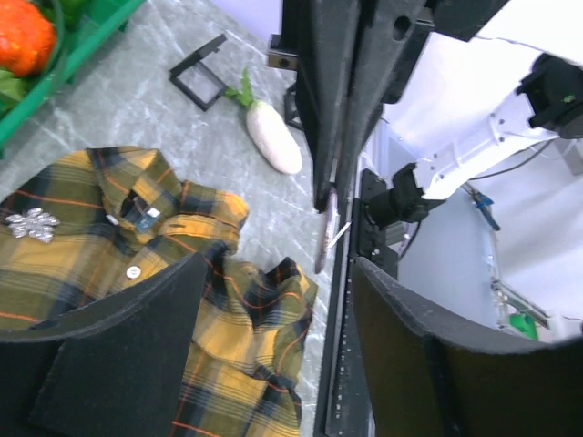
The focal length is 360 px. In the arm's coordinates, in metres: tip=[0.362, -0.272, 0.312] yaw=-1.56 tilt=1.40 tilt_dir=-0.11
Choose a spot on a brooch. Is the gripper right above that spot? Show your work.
Brooch: pixel (32, 225)
Where the gripper would land: (119, 346)
Error right in the image ~ -0.107 m
Error up in the image ~ 0.099 m
Image right, in the arm's axes = (cos(yaw), sin(yaw)) = (cos(-1.56), sin(-1.56)) = (0.011, -1.000)
Image up, in the arm's axes = (-sin(yaw), cos(yaw)) = (1.000, 0.011)
Move = error right * image right + error up * image up = -0.107 * (0.011, -1.000) + 0.099 * (1.000, 0.011) = (0.098, 0.108) m
New position = tip + move = (0.362, -0.272) + (0.098, 0.108) = (0.460, -0.164) m
Length of the move = sqrt(0.098**2 + 0.108**2) = 0.146 m
Lined up (within 0.02 m)? 0.146 >= 0.02, so no
